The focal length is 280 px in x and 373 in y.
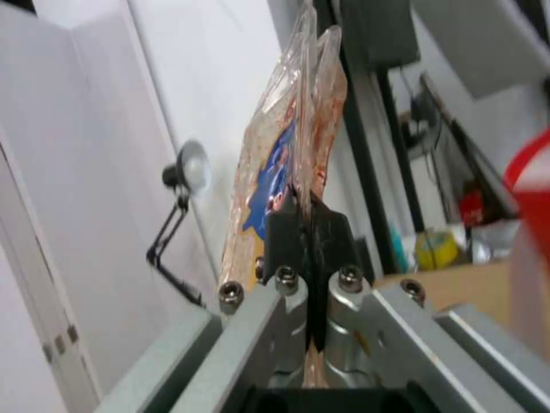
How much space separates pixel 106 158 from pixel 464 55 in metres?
1.823

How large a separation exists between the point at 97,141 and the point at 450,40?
1.795m

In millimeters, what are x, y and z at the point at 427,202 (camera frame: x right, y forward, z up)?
(928, 1704, 15)

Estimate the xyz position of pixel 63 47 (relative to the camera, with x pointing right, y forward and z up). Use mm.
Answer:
(-790, 1028, 440)

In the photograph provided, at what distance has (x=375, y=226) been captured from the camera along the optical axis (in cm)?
86.0

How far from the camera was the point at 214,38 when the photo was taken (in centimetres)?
86.6

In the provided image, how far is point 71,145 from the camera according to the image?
39.89 inches

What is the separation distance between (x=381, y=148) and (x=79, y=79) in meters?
1.281

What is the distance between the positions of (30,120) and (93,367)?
65.9 centimetres

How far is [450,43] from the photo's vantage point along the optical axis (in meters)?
1.549

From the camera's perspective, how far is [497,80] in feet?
4.791

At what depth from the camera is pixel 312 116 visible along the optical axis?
0.146m

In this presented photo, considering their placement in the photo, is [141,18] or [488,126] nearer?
[141,18]

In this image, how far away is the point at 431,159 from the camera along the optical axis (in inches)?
65.36

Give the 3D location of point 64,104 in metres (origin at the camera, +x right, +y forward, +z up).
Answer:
(-0.771, 1.009, 0.278)

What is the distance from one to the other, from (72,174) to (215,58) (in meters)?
0.615

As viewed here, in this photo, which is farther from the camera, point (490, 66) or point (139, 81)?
point (490, 66)

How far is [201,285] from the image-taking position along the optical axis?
113.5cm

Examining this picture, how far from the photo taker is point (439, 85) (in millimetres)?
2402

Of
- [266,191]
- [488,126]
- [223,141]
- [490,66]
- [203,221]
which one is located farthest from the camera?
[488,126]

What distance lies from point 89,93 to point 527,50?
1.872m

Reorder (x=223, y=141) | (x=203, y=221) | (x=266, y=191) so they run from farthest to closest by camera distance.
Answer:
(x=203, y=221) → (x=223, y=141) → (x=266, y=191)
